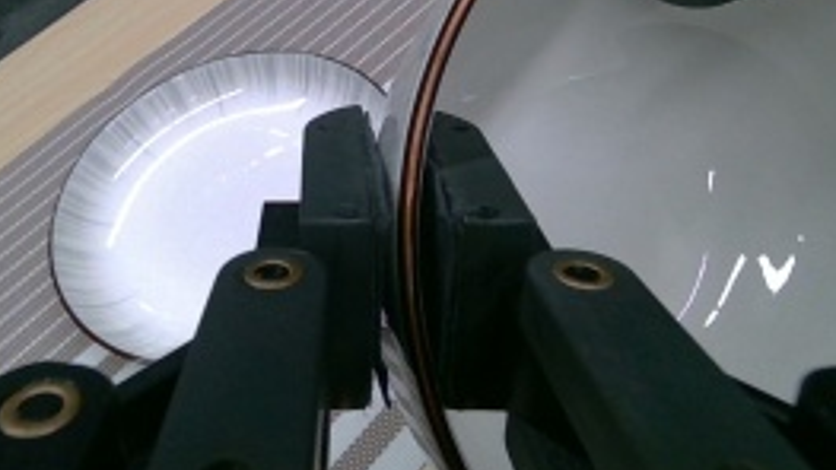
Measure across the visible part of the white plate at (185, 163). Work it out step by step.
Actual size: about 17.5 cm
Edges: (75, 315), (299, 55)
Apparent size = sqrt((299 - 75)^2 + (315 - 55)^2) = 343 px
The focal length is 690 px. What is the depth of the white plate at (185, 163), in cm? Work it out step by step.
Distance = focal length * actual size / apparent size = 690 * 17.5 / 343 = 35.2 cm
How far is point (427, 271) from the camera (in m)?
0.081
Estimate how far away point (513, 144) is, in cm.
13.8
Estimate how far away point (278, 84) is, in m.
0.390
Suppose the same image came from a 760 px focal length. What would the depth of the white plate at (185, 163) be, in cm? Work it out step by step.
Distance = focal length * actual size / apparent size = 760 * 17.5 / 343 = 38.8 cm
